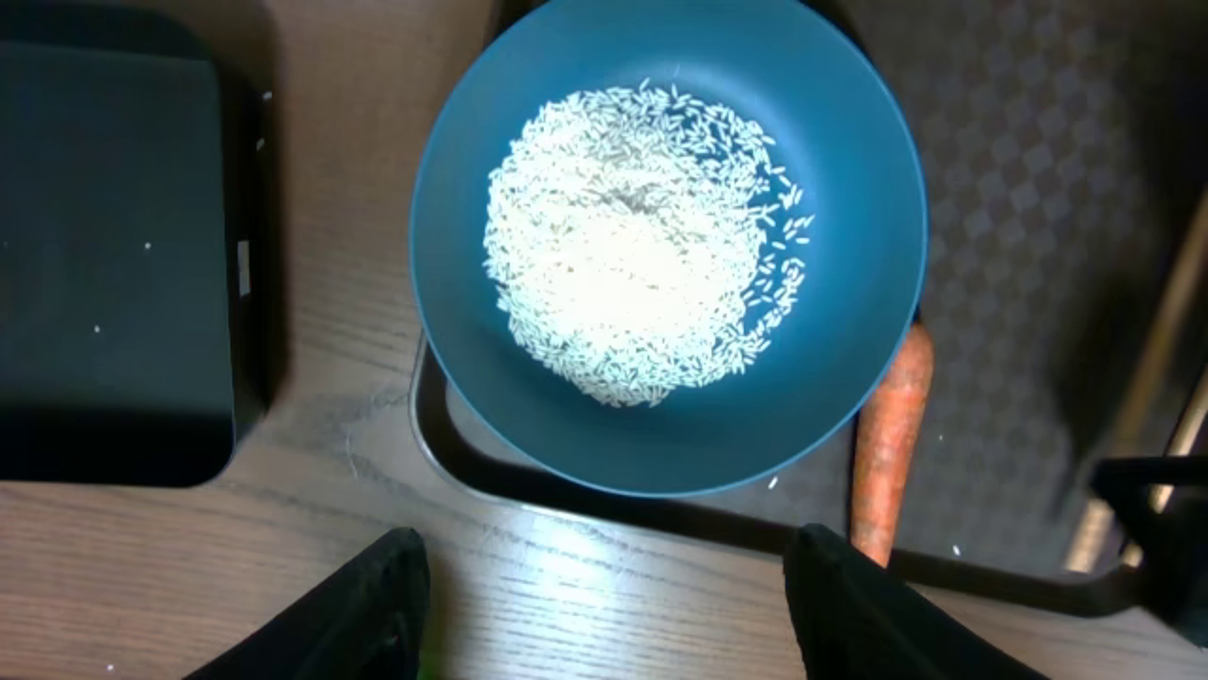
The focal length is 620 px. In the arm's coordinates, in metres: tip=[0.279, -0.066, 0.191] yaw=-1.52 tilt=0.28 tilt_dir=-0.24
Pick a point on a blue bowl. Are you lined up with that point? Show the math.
Blue bowl: at (748, 53)
Going straight down, the gripper lands at: (573, 333)
Error right in the picture ≈ 0.072 m
Error up in the picture ≈ 0.119 m
Picture right, in the arm's axes = (cos(yaw), sin(yaw)) = (cos(-1.52), sin(-1.52)) = (0.051, -0.999)
Picture up, in the arm's axes = (-sin(yaw), cos(yaw)) = (0.999, 0.051)
Move = error right * picture right + error up * picture up = 0.072 * (0.051, -0.999) + 0.119 * (0.999, 0.051) = (0.123, -0.066) m
Target = tip + move = (0.279, -0.066) + (0.123, -0.066) = (0.402, -0.132) m
Distance to move = sqrt(0.123^2 + (-0.066)^2) = 0.140 m
Lined up (within 0.02 m)? 0.140 >= 0.02, so no
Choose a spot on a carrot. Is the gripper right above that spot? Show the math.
Carrot: at (891, 416)
Going straight down, the gripper lands at: (573, 333)
Error right in the picture ≈ 0.145 m
Error up in the picture ≈ -0.035 m
Picture right, in the arm's axes = (cos(yaw), sin(yaw)) = (cos(-1.52), sin(-1.52)) = (0.051, -0.999)
Picture up, in the arm's axes = (-sin(yaw), cos(yaw)) = (0.999, 0.051)
Move = error right * picture right + error up * picture up = 0.145 * (0.051, -0.999) + (-0.035) * (0.999, 0.051) = (-0.028, -0.147) m
Target = tip + move = (0.279, -0.066) + (-0.028, -0.147) = (0.251, -0.213) m
Distance to move = sqrt((-0.028)^2 + (-0.147)^2) = 0.150 m
Lined up (within 0.02 m)? 0.150 >= 0.02, so no
